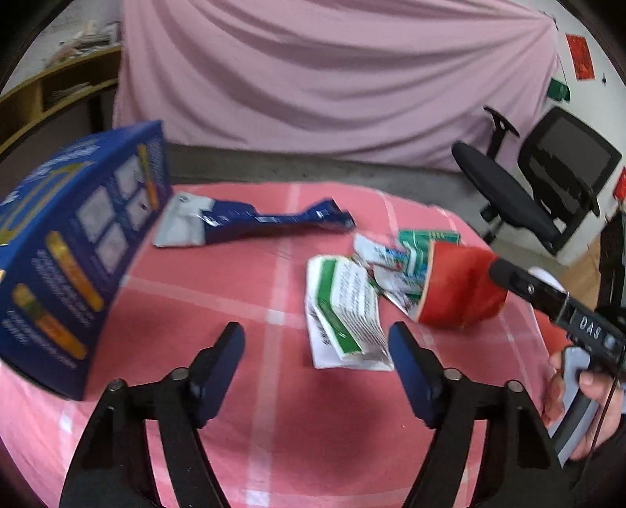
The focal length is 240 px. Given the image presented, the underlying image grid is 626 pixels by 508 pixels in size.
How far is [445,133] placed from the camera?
30.69 inches

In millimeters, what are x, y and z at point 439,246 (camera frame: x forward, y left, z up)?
(160, -93, 13)

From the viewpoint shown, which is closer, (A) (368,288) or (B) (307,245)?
(A) (368,288)

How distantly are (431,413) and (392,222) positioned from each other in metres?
0.20

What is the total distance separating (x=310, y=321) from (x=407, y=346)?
0.06m

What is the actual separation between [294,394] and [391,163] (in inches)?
39.85

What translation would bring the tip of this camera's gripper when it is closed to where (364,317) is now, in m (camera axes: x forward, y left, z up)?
(0.006, -0.030, 0.003)

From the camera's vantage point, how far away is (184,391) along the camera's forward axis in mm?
62

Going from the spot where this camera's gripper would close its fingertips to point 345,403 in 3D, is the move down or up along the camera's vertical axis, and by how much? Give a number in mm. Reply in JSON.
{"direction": "down", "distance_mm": 35}

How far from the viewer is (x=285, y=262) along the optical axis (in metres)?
0.16

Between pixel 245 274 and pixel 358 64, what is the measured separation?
87.1 centimetres

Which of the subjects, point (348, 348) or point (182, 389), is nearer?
point (182, 389)

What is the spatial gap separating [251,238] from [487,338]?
208 millimetres

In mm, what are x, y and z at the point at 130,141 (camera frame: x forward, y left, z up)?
(103, 115, 77)

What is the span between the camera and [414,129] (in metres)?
0.78

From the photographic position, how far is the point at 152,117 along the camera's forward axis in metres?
0.64

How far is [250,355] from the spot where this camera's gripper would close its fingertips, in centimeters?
3.8

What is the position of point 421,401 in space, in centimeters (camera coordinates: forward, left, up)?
(6.7, -3.7, -4.7)

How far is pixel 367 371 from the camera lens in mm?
121

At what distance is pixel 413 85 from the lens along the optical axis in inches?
26.02

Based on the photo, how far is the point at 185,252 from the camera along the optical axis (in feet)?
0.48

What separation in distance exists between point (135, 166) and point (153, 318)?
98 millimetres

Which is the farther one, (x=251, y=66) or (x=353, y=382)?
(x=251, y=66)

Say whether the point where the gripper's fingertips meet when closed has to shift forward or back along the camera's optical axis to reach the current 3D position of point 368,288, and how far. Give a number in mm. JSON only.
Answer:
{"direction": "forward", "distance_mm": 25}

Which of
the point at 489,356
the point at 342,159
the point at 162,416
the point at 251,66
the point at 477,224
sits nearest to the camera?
the point at 162,416

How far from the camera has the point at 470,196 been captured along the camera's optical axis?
1.09 metres

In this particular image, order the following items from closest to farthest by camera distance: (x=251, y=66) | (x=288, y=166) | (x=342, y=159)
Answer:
(x=251, y=66) → (x=342, y=159) → (x=288, y=166)
